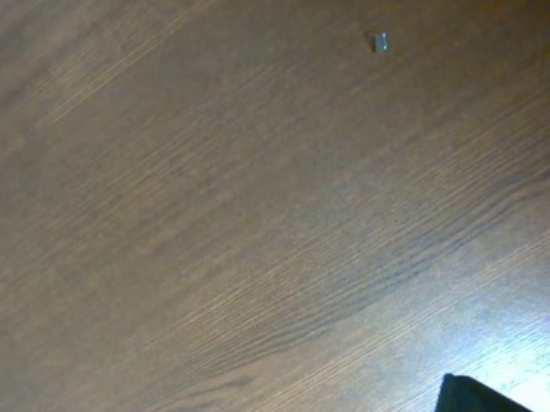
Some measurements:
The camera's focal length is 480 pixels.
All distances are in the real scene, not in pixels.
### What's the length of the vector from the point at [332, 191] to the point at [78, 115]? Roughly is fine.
22cm

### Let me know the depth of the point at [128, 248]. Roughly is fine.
39cm

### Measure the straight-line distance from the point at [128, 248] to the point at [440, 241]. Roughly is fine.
25cm

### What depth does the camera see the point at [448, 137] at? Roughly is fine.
39cm

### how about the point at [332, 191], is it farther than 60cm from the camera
no

